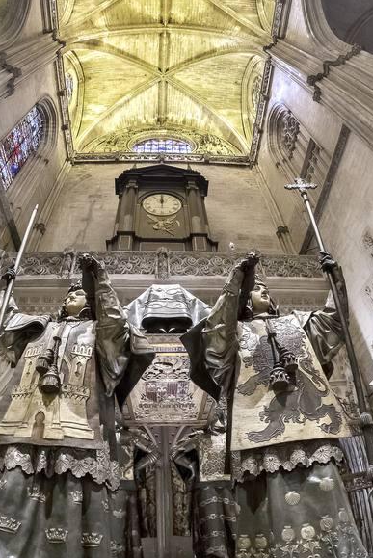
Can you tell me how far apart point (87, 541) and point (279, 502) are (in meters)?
0.96

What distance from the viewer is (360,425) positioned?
256 centimetres

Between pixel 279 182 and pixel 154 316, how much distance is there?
481 inches

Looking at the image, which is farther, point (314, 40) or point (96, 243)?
point (96, 243)

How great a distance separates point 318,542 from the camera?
2100mm

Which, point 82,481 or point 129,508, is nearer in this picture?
point 82,481

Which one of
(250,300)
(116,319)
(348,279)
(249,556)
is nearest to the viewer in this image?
(249,556)

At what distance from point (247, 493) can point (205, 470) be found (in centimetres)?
201

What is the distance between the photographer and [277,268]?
34.6 feet

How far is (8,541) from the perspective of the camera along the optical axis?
2.00 metres

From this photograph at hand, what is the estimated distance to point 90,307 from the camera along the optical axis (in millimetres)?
2942

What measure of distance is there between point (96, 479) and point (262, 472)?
33.4 inches

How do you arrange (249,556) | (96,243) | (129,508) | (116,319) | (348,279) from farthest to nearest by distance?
1. (96,243)
2. (348,279)
3. (129,508)
4. (116,319)
5. (249,556)

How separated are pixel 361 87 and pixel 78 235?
8.46 metres

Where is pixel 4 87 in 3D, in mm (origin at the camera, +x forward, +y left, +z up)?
(9520, 3918, 4105)

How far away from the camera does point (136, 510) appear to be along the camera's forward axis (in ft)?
14.1

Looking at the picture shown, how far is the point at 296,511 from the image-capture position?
2.19m

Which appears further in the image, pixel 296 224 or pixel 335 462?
pixel 296 224

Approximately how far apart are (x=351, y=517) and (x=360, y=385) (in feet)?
2.57

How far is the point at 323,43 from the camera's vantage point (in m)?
10.7

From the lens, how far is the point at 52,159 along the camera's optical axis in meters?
14.6

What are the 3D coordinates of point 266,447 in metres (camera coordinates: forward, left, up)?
(2.35, -0.41, -0.88)

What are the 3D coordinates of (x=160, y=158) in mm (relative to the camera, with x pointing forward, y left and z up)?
(16379, 975, 4346)
